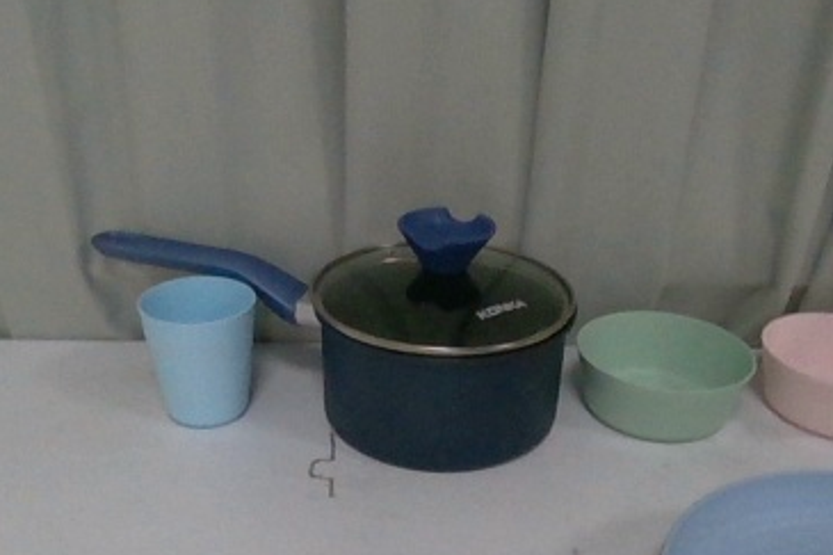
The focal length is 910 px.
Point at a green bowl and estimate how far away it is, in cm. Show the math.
Position in the image: (683, 357)
Endpoints: (583, 376), (751, 376)
Apparent size = 751 − 583 = 168 px
True size ≈ 11.0 cm
Distance = focal length × true size ÷ apparent size = 910 × 11.0 ÷ 168 = 59.6 cm
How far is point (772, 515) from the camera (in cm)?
50.2
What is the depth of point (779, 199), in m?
0.633
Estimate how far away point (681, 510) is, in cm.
53.9
